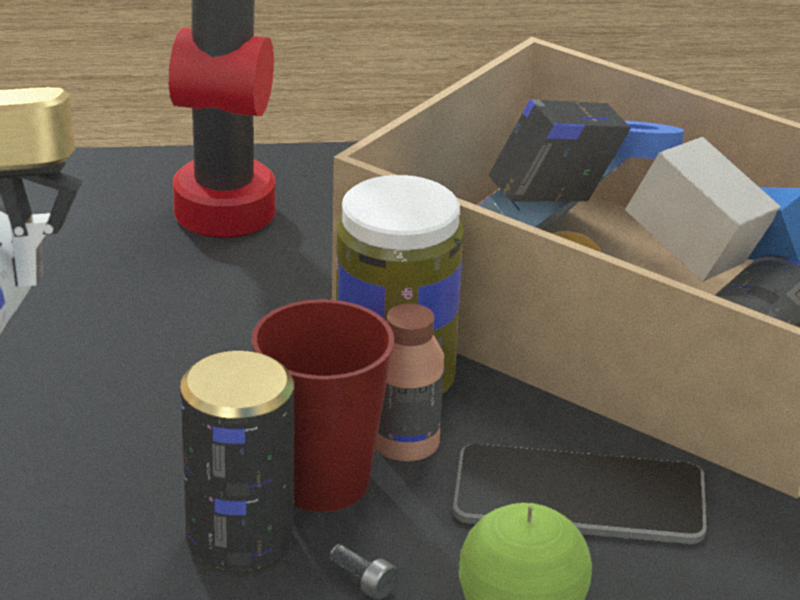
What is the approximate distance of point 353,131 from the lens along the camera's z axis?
2968 millimetres

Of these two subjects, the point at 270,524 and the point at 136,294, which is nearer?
the point at 270,524

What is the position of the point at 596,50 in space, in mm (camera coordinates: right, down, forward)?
(331, -421, 3242)

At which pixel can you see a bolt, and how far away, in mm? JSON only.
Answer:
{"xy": [368, 572], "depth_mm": 1138}

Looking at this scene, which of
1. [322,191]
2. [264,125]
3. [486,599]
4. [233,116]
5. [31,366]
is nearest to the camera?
[486,599]

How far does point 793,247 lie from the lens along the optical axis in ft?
4.34

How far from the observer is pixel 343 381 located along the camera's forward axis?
114.9 cm

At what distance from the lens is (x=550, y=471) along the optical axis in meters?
1.25

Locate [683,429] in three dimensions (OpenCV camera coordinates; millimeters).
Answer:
(188, 86, 1276)

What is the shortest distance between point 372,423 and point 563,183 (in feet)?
0.91

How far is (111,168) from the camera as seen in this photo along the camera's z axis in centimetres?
158.3

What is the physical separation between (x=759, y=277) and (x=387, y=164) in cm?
28.6

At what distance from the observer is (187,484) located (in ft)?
3.77

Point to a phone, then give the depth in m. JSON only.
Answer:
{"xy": [586, 491], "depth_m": 1.229}

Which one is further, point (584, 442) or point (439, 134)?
point (439, 134)

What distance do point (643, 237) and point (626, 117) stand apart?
95mm

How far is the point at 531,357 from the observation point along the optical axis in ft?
4.36

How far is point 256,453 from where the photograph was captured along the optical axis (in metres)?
1.12

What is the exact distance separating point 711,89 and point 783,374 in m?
1.98
